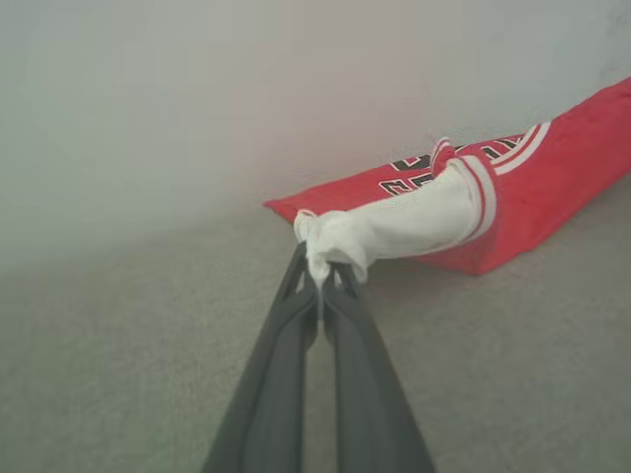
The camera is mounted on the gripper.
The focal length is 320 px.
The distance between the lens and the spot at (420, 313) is 19.9 cm.
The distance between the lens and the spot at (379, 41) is 37.2 cm.
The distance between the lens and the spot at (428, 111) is 44.6 cm.
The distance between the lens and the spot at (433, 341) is 18.2 cm.
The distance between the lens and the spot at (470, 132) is 48.5 cm.
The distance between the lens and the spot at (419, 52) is 39.6 cm.
